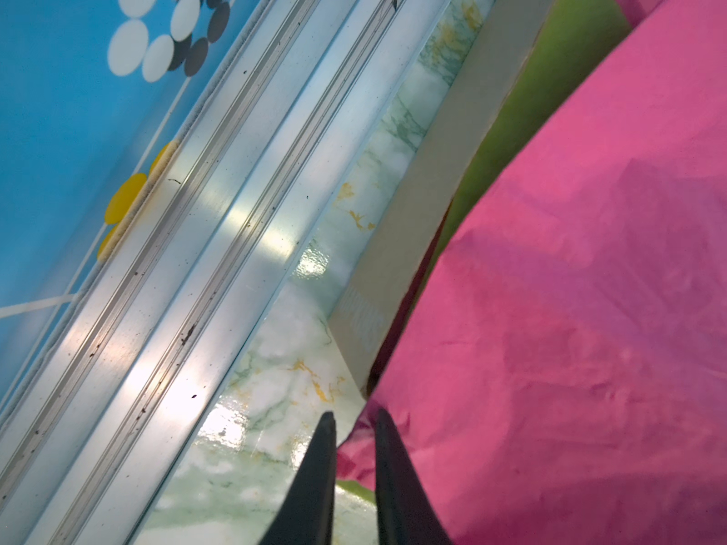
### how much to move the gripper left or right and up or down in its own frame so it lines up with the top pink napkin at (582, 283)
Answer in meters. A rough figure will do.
Move the gripper 0.07 m right and 0.04 m up.

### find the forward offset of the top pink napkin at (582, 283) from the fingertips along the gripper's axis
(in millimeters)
21 mm in the pointing direction.

